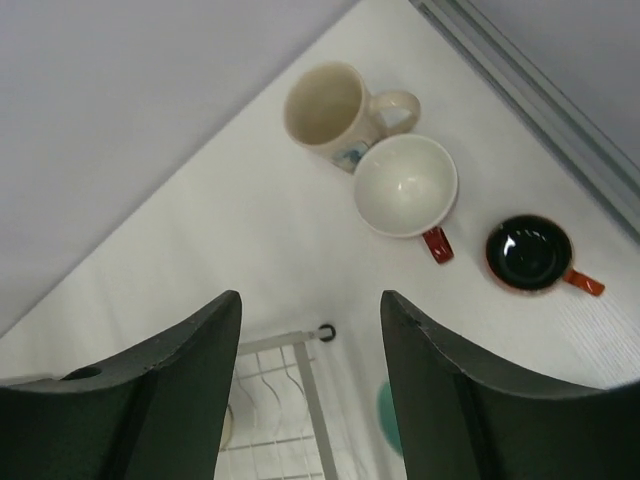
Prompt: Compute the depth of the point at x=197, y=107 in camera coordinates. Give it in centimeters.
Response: The range from the camera to the point at x=197, y=107 is 60.3 cm.

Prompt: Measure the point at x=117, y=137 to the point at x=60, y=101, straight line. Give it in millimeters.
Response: The segment joining the point at x=117, y=137 and the point at x=60, y=101 has a length of 95 mm.

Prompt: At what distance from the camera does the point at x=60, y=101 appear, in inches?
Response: The distance between the lens and the point at x=60, y=101 is 19.3 in.

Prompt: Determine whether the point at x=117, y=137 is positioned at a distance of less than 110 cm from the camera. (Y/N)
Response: Y

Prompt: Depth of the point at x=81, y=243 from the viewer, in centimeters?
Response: In this image, the depth of the point at x=81, y=243 is roughly 73.4 cm.

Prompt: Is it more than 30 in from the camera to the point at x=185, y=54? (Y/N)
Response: N

